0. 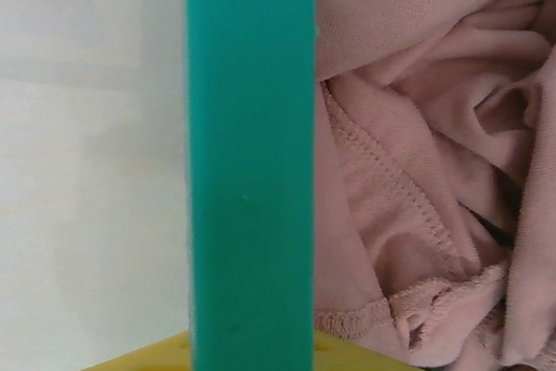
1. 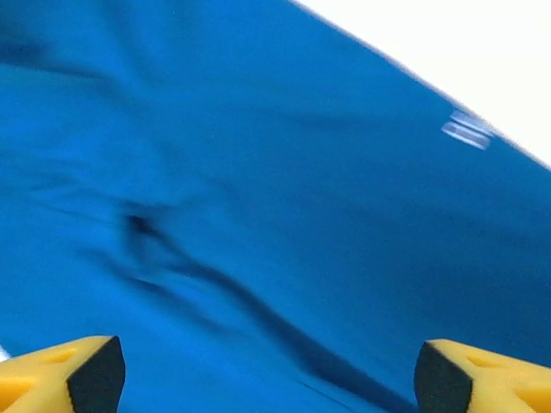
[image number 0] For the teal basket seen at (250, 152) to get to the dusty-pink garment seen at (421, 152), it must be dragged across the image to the right.
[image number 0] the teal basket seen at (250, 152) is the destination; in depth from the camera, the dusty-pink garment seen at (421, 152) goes closer
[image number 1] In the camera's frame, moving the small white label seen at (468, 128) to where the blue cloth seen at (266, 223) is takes 9.5cm to the left, 4.5cm down and 1.0cm forward.
